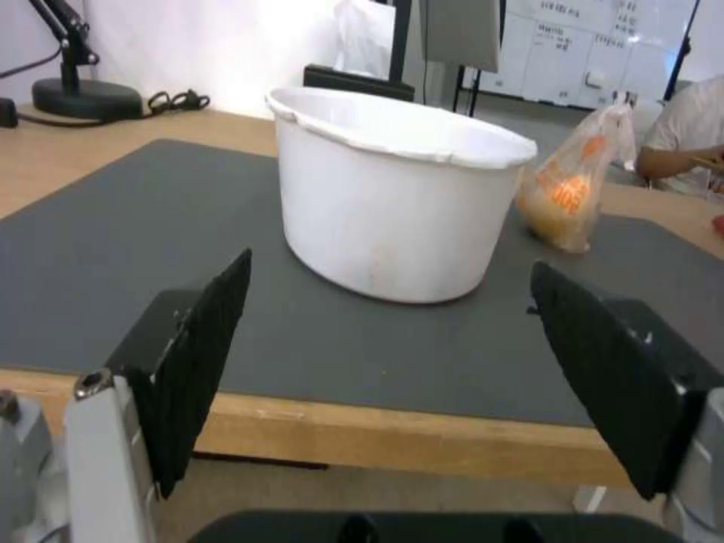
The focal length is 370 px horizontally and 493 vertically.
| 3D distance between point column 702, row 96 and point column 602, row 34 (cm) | 118.0 |
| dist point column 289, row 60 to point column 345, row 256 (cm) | 58.9 |
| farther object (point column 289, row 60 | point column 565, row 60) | point column 565, row 60 |
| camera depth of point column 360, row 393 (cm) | 20.5 |
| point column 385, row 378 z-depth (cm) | 21.7 |
